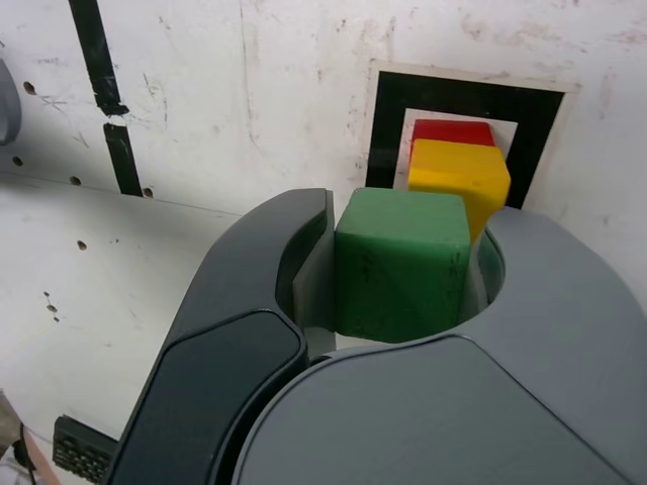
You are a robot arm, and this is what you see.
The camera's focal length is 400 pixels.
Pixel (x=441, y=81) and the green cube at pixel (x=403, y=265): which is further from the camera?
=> pixel (x=441, y=81)
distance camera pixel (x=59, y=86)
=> 27.1 cm
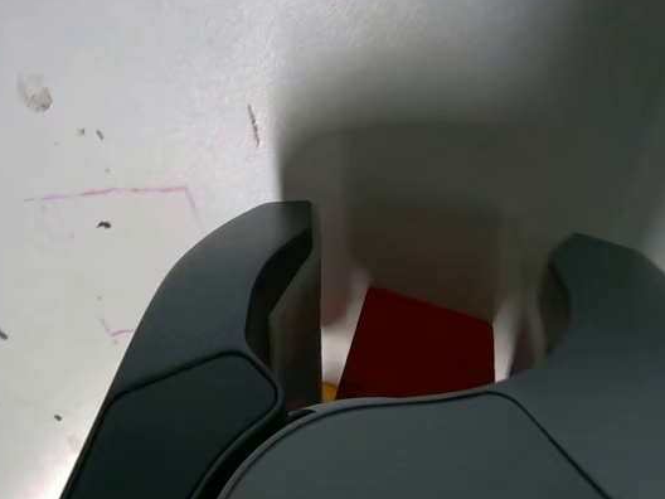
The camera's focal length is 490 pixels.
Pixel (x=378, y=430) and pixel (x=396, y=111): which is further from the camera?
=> pixel (x=396, y=111)
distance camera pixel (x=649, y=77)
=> 10.5 cm
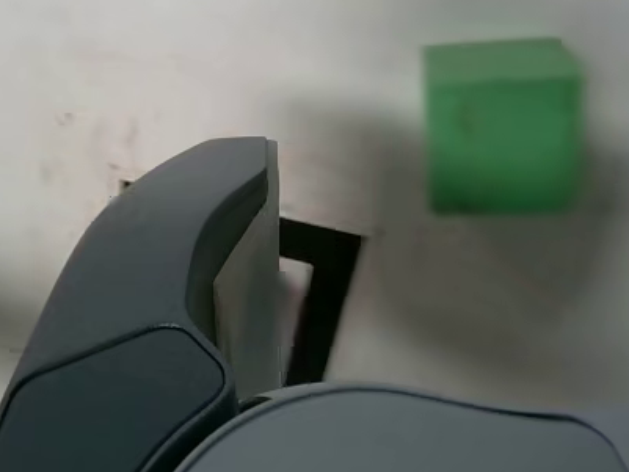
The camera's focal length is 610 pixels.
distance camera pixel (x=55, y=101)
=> 22.3 cm
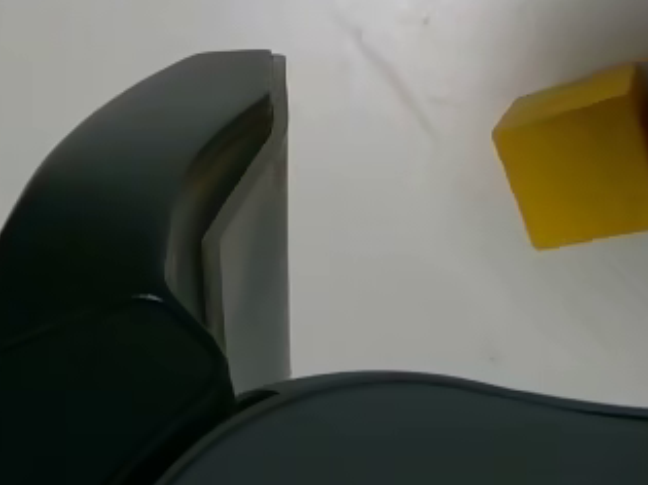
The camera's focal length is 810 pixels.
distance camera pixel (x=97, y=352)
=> 7.2 cm
